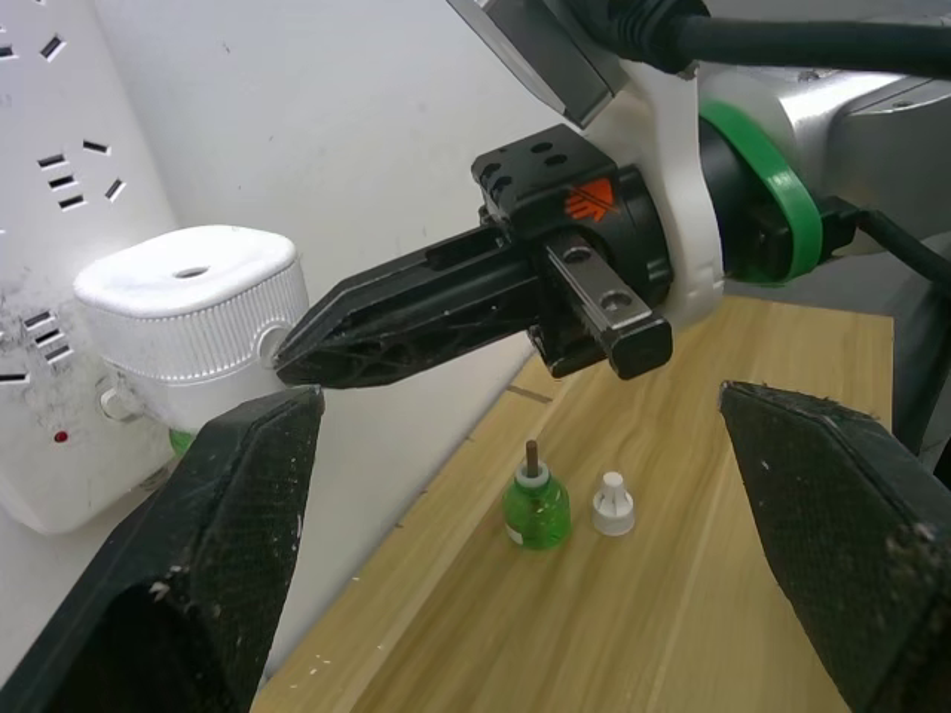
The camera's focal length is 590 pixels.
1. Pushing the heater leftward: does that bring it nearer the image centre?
No
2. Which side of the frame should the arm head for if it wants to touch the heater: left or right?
Left
